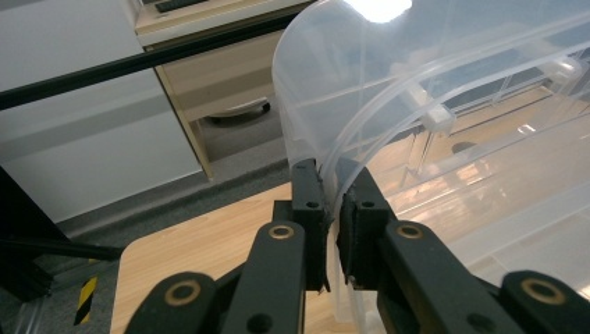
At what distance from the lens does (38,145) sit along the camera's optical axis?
115.7 cm

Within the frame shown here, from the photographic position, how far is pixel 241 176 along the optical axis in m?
1.51

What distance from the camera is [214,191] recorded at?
1459 mm

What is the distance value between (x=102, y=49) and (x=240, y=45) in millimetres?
507

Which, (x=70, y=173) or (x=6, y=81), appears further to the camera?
(x=70, y=173)

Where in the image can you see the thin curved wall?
(306, 113)

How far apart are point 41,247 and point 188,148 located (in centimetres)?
64.4

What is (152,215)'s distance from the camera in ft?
4.59

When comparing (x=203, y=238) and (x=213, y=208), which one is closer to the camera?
(x=203, y=238)

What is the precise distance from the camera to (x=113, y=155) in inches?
50.52

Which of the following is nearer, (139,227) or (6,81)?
(6,81)

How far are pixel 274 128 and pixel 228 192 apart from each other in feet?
1.77

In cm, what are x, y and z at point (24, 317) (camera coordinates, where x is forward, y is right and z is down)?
(106.5, -95.9, 53.7)

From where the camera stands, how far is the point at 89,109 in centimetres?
115.7

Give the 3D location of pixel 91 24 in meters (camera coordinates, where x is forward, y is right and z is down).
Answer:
(1.033, -0.705, -0.490)

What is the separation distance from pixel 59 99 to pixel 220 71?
0.60 m

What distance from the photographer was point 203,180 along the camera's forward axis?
1501 mm

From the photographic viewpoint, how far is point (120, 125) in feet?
4.04
